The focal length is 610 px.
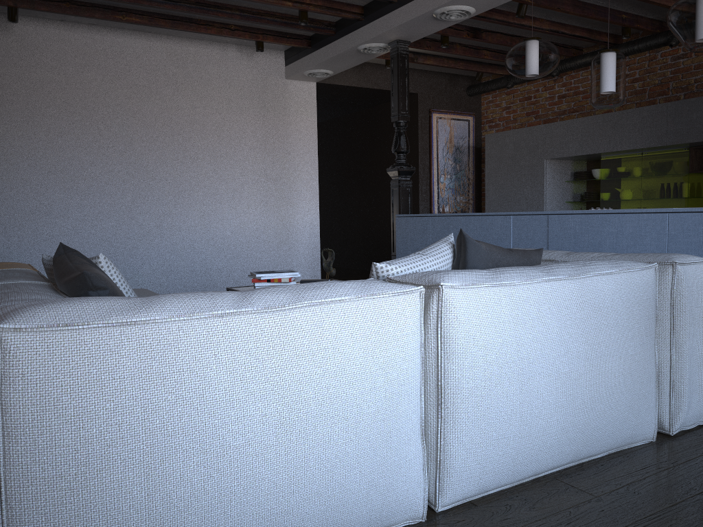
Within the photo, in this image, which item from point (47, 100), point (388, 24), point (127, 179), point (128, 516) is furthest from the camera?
point (127, 179)

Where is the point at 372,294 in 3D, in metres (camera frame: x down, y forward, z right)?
(0.07, 1.56, 0.05)

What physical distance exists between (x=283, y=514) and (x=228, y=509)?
0.47 feet

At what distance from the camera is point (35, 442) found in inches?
45.1

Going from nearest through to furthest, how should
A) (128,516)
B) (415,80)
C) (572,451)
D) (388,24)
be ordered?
(128,516) < (572,451) < (388,24) < (415,80)

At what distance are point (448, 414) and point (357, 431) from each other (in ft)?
1.07

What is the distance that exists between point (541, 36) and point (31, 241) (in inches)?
221

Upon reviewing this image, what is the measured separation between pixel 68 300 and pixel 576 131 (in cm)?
608

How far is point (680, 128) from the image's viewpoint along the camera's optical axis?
544 cm

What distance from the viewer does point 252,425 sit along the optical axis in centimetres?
134

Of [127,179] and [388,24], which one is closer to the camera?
[388,24]

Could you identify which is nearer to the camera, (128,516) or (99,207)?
(128,516)

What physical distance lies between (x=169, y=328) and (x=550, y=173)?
6.23 m

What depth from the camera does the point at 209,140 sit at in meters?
6.57

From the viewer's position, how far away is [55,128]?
5786 millimetres

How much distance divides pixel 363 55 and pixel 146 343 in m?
5.30

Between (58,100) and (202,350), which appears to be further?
(58,100)

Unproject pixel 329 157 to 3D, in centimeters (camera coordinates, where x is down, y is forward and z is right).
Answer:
(-182, 1005, -36)

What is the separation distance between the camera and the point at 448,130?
26.9ft

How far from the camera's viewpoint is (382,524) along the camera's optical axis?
1.60 metres

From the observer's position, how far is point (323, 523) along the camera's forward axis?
4.84 ft

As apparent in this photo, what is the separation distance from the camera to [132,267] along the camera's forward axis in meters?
6.23

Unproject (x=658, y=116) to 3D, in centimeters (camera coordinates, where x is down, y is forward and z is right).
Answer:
(-139, 560, 283)
